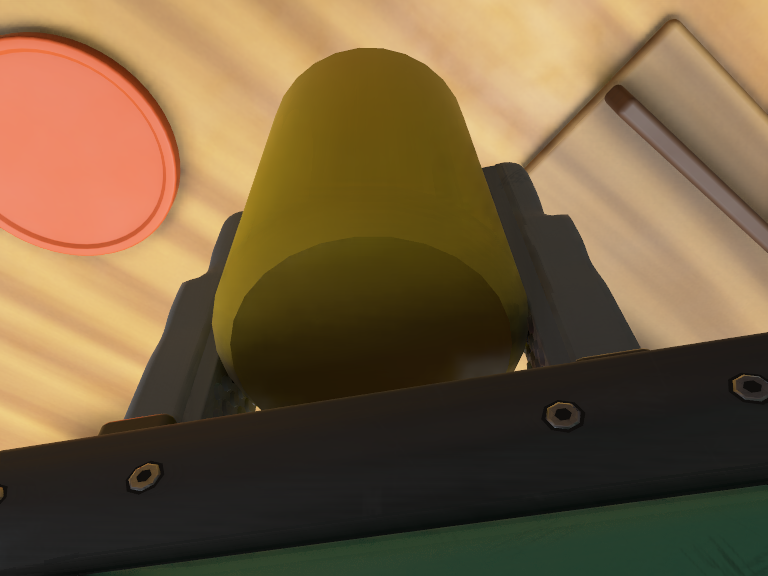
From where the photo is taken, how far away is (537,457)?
0.221 feet

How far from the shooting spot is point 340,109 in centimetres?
12.9

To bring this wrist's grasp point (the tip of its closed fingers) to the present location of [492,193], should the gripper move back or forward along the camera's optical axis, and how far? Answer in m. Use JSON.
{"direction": "back", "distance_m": 0.021}

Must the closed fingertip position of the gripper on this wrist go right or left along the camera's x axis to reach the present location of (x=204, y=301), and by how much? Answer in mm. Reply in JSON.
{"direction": "left", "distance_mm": 35}

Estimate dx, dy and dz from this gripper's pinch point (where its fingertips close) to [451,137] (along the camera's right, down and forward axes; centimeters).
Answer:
(1.6, -1.4, -3.4)

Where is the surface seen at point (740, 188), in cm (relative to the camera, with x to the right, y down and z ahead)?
(18.6, -5.2, 32.7)

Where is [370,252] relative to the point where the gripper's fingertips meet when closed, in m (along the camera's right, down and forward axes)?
(0.000, 0.012, -0.069)

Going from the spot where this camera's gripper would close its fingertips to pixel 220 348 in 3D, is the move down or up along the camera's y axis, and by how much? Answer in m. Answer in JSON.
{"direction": "down", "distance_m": 0.028}

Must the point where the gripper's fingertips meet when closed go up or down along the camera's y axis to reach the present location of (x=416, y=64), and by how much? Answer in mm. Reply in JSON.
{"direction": "up", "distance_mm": 40}

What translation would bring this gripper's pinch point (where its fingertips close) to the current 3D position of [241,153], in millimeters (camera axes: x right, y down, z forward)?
(-71, -51, 154)

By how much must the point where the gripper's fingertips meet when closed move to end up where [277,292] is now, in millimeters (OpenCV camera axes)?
(-15, 18, -65)

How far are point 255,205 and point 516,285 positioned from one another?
1.89 inches

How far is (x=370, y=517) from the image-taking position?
0.215ft

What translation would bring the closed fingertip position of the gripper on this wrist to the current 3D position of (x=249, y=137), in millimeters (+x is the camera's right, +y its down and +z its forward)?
(-66, -58, 150)

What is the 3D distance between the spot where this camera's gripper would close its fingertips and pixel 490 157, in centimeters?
17.6

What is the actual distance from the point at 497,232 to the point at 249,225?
0.04 meters

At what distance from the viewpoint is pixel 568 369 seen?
0.252 feet

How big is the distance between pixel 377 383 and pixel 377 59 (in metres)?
0.09

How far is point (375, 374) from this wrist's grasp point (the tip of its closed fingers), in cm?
6.3

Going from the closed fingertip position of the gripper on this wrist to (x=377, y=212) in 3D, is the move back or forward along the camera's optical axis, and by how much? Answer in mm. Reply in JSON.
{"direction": "back", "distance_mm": 69}
